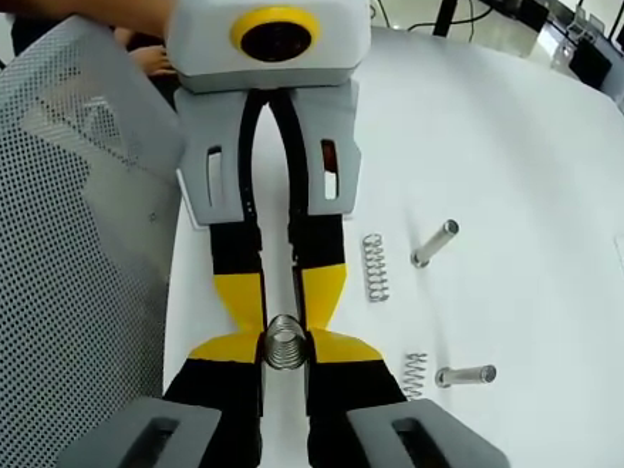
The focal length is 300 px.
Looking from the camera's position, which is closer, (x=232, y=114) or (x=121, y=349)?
(x=232, y=114)

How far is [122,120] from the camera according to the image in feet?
0.659

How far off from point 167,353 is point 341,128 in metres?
0.186

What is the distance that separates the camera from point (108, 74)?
17.6 centimetres

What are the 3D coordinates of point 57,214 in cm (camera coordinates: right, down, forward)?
(-16.2, -0.8, 14.3)

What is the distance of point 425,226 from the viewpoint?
0.255 m

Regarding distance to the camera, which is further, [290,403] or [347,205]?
[290,403]

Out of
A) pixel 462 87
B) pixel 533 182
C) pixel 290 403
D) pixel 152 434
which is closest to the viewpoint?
pixel 152 434

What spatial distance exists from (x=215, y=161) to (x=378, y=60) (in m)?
0.366

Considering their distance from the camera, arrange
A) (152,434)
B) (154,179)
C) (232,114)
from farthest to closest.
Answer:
(154,179) > (232,114) > (152,434)

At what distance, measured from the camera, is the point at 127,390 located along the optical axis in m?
0.174

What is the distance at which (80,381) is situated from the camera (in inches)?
5.50

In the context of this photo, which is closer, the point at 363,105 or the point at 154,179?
the point at 154,179

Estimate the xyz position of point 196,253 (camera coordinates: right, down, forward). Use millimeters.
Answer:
(-89, 17, 224)

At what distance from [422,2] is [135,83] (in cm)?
332.8

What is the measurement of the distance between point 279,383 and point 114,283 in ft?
0.458

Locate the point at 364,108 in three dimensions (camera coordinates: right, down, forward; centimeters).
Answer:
(6.3, -14.1, 32.0)

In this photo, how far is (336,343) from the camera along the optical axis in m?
0.102

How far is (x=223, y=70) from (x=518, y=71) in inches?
25.22

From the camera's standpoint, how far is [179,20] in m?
0.065

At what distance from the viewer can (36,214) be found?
127mm

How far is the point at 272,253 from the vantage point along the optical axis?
0.756ft

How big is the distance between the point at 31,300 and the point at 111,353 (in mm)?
73
